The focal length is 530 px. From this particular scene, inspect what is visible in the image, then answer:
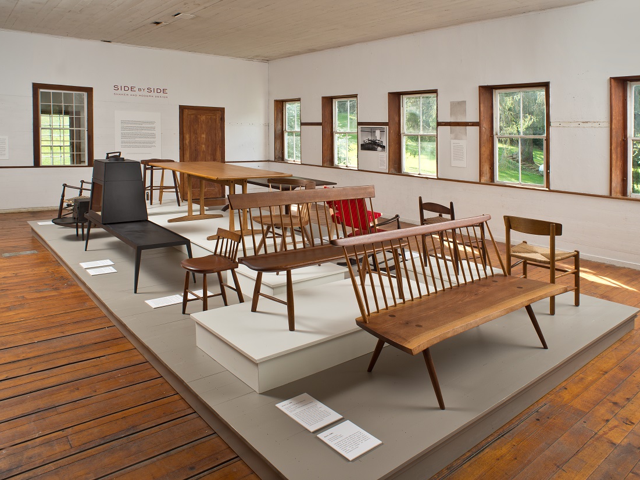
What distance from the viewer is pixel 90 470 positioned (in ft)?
8.27

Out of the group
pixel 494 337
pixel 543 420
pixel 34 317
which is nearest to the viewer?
pixel 543 420

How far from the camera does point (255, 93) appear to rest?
1231cm

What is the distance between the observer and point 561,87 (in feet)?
21.9

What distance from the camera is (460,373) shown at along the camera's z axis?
10.5 feet

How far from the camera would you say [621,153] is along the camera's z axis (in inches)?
246

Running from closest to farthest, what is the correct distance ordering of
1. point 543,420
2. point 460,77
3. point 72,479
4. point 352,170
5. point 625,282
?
point 72,479, point 543,420, point 625,282, point 460,77, point 352,170

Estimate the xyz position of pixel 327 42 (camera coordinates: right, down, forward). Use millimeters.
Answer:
(140, -3621, 9780)

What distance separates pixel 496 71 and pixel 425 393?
5749 millimetres

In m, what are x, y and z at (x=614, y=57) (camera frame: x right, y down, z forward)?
(3.37, -2.09, 6.06)

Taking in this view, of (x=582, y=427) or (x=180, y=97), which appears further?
(x=180, y=97)

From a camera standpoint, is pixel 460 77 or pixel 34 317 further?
pixel 460 77

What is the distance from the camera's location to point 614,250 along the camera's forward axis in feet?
20.7

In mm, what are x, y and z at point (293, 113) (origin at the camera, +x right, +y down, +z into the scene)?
(-609, -2898, 12172)

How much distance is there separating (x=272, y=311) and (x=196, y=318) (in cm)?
51

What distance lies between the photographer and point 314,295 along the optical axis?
407 centimetres

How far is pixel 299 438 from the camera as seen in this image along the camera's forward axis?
259 cm

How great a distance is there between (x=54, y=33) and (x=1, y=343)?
7358mm

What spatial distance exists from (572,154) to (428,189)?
244 cm

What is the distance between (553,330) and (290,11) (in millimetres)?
5746

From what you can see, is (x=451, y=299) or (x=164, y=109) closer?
(x=451, y=299)

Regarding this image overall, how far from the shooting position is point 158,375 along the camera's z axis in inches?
138

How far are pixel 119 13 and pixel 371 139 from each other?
4.55 meters
